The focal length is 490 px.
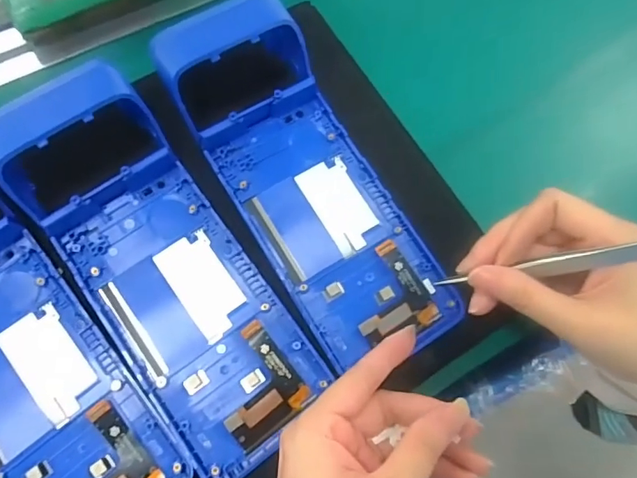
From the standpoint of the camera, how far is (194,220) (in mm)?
276

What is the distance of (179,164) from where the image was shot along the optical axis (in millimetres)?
280

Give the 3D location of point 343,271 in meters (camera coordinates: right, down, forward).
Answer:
(0.014, 0.018, 0.277)

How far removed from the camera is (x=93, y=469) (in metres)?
0.237

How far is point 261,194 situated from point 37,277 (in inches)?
5.04

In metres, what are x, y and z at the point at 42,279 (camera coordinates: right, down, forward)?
(-0.147, 0.021, 0.259)

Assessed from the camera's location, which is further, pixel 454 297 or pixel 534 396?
pixel 534 396

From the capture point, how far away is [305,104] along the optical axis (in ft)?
0.988

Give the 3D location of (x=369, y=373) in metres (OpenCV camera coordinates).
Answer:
(0.025, 0.067, 0.246)

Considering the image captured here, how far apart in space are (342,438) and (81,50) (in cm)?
29.1

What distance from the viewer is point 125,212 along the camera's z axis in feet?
0.904

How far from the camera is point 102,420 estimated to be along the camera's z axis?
24.2 centimetres

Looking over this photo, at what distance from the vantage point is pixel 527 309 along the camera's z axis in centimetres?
24.0

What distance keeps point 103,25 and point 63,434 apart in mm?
255

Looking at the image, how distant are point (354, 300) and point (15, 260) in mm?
186

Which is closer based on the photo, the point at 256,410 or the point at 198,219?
the point at 256,410

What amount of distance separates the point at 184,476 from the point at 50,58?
10.63 inches

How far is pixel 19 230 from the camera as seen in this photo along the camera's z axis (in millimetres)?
260

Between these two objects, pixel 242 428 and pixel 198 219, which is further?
pixel 198 219

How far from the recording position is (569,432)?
1.035 metres

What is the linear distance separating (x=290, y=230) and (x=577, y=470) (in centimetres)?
103.9
